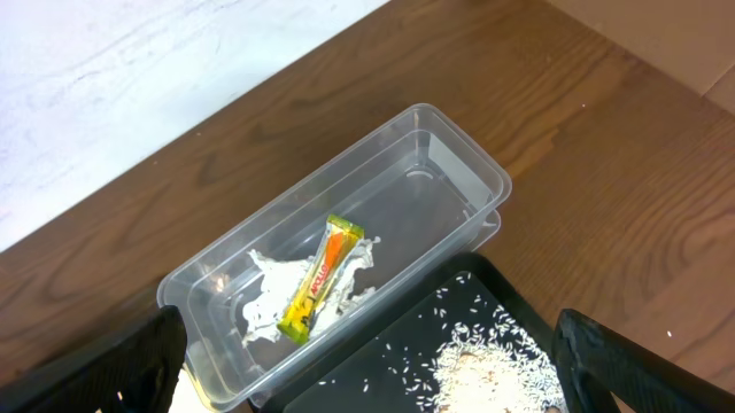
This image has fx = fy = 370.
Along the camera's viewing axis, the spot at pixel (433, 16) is 57.9cm out.
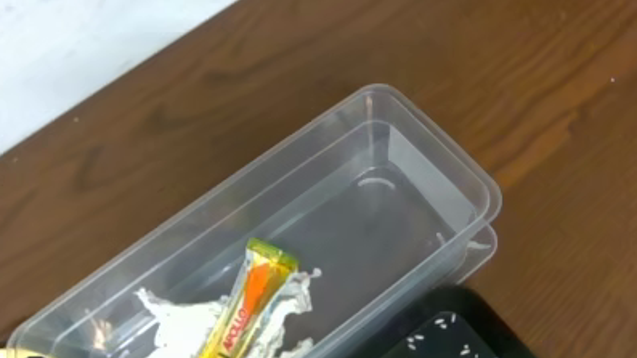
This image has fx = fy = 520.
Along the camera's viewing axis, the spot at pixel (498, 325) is 37.8cm out.
